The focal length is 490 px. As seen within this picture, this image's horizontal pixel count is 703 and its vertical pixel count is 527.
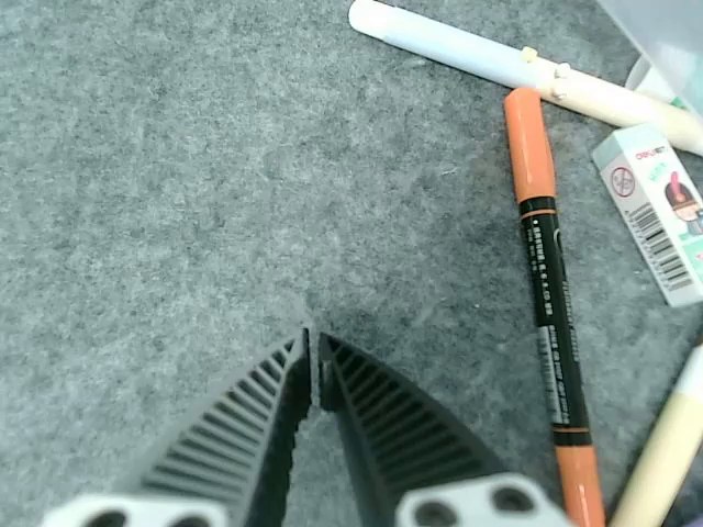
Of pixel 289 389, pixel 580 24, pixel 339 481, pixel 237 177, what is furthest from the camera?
pixel 580 24

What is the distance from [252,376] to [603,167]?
0.446ft

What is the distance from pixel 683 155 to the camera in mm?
177

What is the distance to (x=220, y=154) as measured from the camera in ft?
0.554

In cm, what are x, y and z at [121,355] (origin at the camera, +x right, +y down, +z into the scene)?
(-6.9, 2.8, 15.1)

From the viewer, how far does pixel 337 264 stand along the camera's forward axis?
161 mm

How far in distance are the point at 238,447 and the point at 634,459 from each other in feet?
0.409

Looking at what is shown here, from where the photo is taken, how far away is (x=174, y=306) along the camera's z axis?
0.155 m

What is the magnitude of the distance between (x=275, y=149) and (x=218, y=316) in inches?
2.36

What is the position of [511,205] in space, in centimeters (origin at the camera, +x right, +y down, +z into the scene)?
(5.5, -2.0, 16.9)

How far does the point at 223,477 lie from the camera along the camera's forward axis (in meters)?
0.081

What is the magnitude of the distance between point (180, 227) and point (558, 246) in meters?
0.121

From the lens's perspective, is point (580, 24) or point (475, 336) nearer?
point (475, 336)

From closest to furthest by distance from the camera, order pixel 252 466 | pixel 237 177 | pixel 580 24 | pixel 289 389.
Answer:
pixel 252 466
pixel 289 389
pixel 237 177
pixel 580 24

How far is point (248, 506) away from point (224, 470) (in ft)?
0.034

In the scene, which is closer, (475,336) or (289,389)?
(289,389)

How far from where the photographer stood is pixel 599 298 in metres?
0.162

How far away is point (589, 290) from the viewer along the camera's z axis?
163 mm

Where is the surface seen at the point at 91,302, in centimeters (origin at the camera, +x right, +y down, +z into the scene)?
(-8.0, 1.2, 15.4)

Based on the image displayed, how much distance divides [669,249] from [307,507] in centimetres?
13.4

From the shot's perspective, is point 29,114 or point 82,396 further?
point 29,114

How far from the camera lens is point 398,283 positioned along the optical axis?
16.1 cm

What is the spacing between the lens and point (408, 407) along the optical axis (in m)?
0.100
